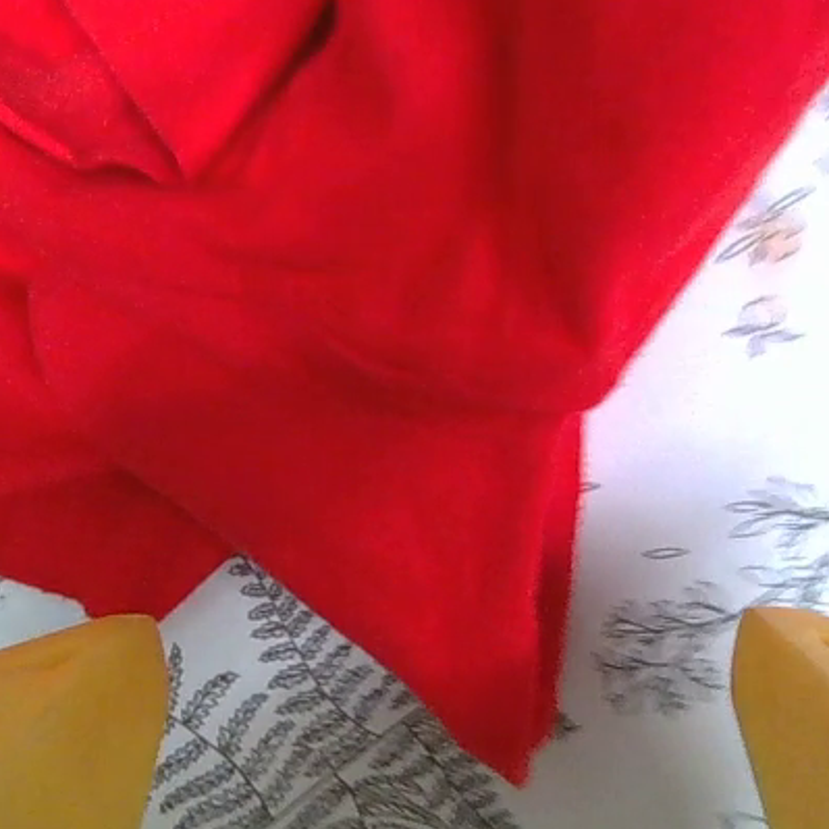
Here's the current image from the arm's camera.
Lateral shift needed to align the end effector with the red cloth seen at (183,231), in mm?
Approximately 44 mm left.

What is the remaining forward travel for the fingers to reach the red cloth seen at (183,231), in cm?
Roughly 6.0 cm.

